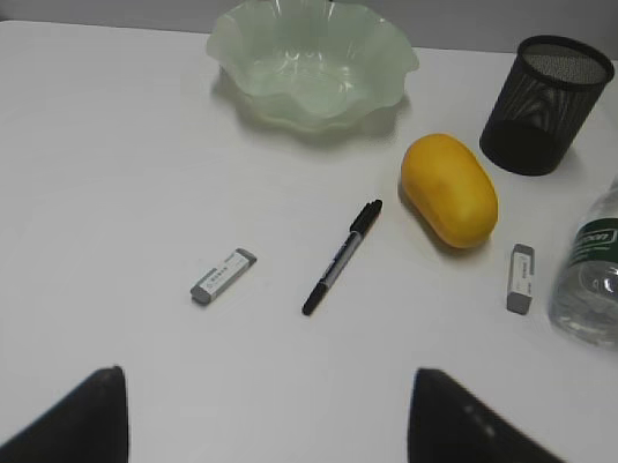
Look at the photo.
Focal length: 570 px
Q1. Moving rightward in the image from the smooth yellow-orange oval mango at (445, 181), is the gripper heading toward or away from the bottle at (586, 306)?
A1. Toward

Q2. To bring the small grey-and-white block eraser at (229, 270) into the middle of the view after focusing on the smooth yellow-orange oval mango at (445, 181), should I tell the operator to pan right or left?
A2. Left

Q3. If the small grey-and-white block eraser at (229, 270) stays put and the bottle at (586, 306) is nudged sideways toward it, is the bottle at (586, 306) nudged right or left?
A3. Left

